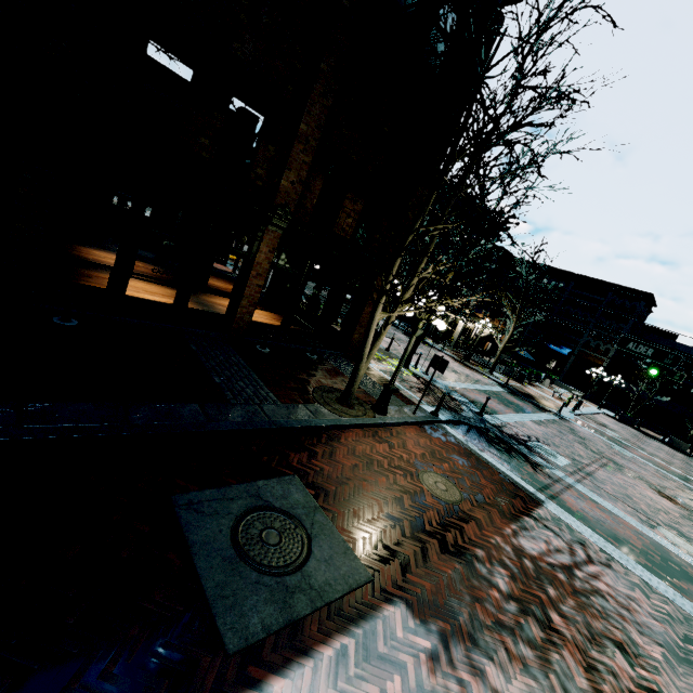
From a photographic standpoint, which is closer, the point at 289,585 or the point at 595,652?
the point at 289,585

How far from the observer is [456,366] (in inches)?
947

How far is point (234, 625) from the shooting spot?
3.40 metres

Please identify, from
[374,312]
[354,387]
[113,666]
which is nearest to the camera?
[113,666]

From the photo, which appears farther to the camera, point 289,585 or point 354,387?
point 354,387

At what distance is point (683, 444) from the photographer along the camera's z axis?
28953 mm

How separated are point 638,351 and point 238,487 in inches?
532

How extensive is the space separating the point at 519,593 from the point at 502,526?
1723mm

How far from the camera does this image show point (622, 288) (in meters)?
37.5

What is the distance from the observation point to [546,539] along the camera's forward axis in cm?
727

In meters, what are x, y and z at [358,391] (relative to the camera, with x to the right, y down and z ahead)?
(0.39, 1.41, 10.89)

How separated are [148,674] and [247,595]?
1055 mm

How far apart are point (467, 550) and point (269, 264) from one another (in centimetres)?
857

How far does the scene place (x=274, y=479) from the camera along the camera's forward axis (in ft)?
18.5

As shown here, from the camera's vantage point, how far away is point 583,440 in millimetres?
18000

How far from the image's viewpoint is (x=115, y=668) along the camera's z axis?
2.78 m

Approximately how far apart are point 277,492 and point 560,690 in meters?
4.27

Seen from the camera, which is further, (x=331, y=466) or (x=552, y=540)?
(x=552, y=540)

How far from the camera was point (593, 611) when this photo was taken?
18.9 feet

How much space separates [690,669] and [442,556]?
4145mm

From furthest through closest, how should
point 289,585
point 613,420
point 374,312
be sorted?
point 613,420, point 374,312, point 289,585

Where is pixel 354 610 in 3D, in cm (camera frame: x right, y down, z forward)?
(10, 310, 407)

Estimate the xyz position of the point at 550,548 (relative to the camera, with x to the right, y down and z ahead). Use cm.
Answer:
(414, 409, 702)
